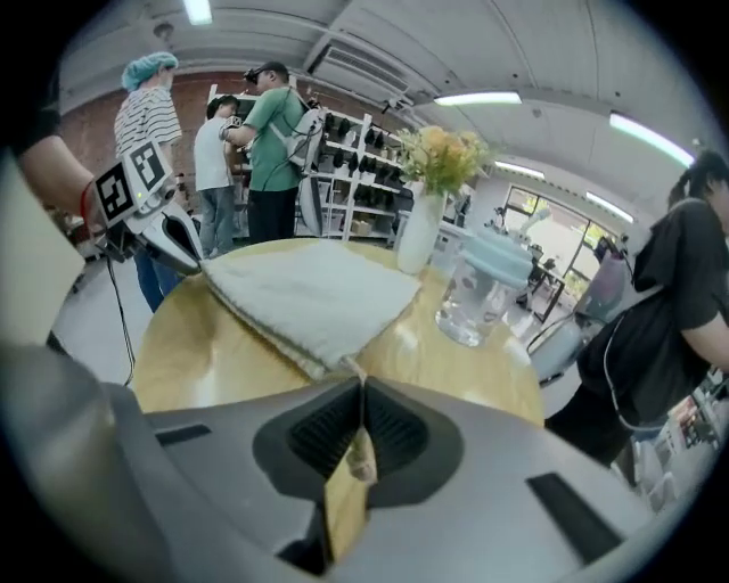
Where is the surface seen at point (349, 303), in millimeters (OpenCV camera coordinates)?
(-27, 18, 251)

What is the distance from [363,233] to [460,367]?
3.080 metres

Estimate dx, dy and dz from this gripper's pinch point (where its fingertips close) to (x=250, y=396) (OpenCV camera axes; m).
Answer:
(-0.099, 0.042, 0.016)

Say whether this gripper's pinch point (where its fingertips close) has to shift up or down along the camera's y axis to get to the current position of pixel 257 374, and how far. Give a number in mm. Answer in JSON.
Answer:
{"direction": "down", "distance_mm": 28}

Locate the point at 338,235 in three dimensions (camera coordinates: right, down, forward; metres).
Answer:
(-0.500, -0.972, 2.871)

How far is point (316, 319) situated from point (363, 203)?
3.054m

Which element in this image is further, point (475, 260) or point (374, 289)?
point (374, 289)

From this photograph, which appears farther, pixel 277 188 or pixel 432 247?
pixel 277 188

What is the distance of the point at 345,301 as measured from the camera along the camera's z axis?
25.6cm

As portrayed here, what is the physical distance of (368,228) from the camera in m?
3.018

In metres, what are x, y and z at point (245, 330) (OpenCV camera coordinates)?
(-0.147, 0.048, 0.179)

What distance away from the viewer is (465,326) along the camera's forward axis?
20.2cm

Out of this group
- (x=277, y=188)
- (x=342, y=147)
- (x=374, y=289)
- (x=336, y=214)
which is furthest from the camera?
(x=336, y=214)

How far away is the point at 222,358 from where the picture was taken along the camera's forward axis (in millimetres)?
141

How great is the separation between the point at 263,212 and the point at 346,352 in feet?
3.849

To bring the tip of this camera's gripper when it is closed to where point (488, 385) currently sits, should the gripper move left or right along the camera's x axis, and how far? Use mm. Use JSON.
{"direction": "right", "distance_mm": 162}

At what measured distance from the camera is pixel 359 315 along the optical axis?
23.1cm

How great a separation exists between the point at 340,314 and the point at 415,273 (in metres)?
0.236

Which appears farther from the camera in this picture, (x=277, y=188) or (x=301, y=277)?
(x=277, y=188)

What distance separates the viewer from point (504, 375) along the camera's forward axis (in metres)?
0.194

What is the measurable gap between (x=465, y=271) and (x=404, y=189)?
336.0cm

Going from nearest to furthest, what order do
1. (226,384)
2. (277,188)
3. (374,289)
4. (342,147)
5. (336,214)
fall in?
1. (226,384)
2. (374,289)
3. (277,188)
4. (342,147)
5. (336,214)

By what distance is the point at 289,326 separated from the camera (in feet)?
0.617

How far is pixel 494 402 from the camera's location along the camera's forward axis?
15.7 centimetres

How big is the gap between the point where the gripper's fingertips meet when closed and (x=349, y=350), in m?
0.075

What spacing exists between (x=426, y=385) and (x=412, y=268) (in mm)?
267

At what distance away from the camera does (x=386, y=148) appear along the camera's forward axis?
2.363 meters
